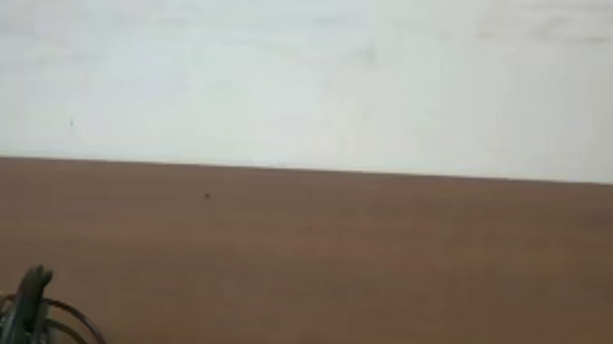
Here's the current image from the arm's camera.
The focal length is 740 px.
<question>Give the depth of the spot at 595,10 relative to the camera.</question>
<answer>55.9 cm</answer>
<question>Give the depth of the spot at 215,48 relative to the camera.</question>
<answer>62.1 cm</answer>
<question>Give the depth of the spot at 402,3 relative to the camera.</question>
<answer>58.1 cm</answer>
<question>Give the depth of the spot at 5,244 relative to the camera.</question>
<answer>52.9 cm</answer>
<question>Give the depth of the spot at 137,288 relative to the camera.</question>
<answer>47.0 cm</answer>
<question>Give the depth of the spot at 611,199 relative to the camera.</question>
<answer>57.2 cm</answer>
